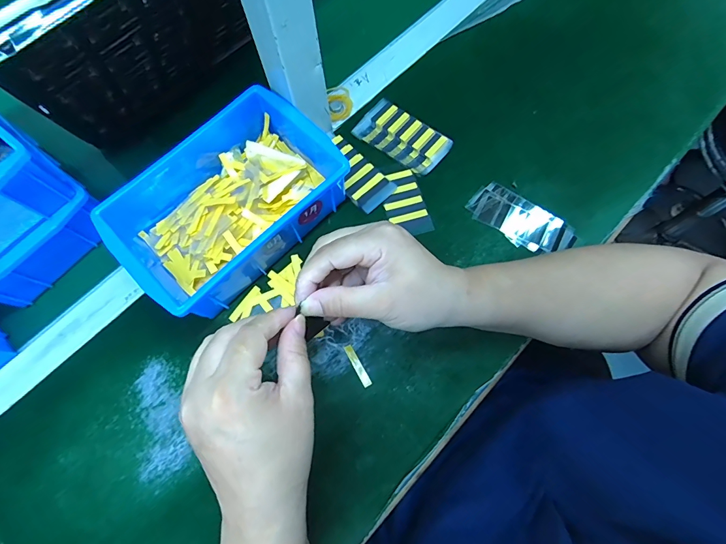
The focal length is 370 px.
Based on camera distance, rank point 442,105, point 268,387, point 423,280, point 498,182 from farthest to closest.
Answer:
point 442,105 > point 498,182 > point 423,280 > point 268,387

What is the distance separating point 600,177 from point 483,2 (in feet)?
0.929

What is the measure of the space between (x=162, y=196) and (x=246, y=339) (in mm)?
249

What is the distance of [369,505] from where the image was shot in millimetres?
294

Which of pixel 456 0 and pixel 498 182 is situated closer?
pixel 498 182

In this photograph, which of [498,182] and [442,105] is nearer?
[498,182]

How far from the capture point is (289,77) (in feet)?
1.043

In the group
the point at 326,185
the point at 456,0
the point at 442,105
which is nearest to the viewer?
the point at 326,185

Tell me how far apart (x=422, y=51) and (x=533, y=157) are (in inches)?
7.52

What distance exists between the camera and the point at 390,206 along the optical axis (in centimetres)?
38.2

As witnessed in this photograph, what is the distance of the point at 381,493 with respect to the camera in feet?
0.971

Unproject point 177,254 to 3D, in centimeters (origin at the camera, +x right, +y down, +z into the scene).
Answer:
(-17.8, -1.7, 35.2)

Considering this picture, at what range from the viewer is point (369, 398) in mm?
321

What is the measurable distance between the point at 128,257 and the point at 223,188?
109mm

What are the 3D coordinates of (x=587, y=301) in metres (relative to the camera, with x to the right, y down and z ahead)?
(0.167, 0.022, 0.273)

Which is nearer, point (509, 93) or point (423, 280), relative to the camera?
point (423, 280)

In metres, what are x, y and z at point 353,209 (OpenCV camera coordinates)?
(-0.010, -0.065, 0.381)

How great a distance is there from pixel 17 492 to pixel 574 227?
1.808 ft

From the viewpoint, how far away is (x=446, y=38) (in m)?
0.460

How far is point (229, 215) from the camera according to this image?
14.14 inches

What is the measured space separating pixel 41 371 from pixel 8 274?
0.093m

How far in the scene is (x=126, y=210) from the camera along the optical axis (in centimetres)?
35.2

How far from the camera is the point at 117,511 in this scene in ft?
0.982
